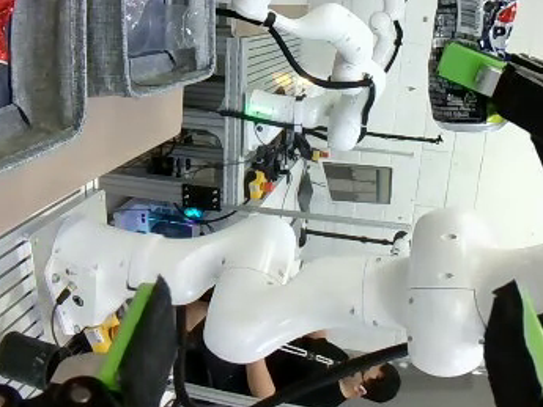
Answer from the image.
<question>I'd like the distance from the camera to pixel (145,212). A rough figure will do.</question>
<answer>About 2.6 m.</answer>
<question>Please compare pixel (227,85) and pixel (474,395) and say which is nearer to the camera.</question>
<answer>Pixel (227,85).</answer>
<question>Say how far pixel (247,206) is from pixel (479,153). A rough figure will do.</question>
<answer>About 2.0 m.</answer>
<question>Figure out the depth difference between pixel (247,206) and the closer pixel (121,131)
A rough figure will do.</question>
<answer>About 1.2 m.</answer>
<question>When you look at this photo, can you tell me which of the two, pixel (479,153) or pixel (115,179), is positioned farther away from the camera that took it?</question>
<answer>Pixel (479,153).</answer>
<question>Find the real distance, not the image one, between pixel (474,395) and pixel (145,212). A rough figure will do.</question>
<answer>About 2.7 m.</answer>
